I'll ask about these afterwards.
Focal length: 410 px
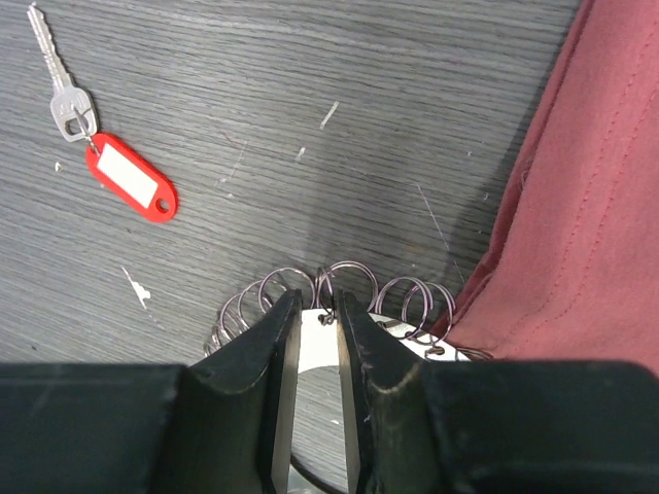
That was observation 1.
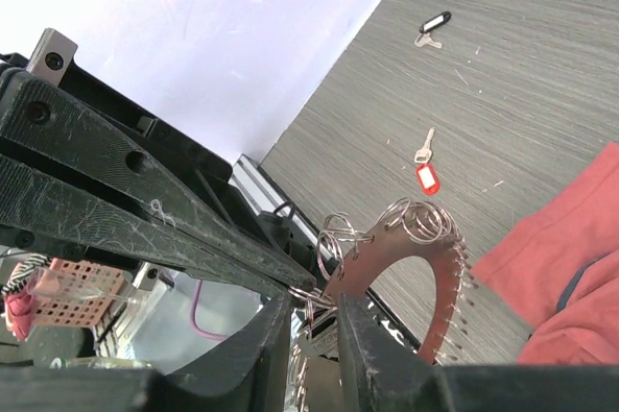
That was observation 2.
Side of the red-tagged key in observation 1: left.
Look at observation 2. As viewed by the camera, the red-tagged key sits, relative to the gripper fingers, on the right.
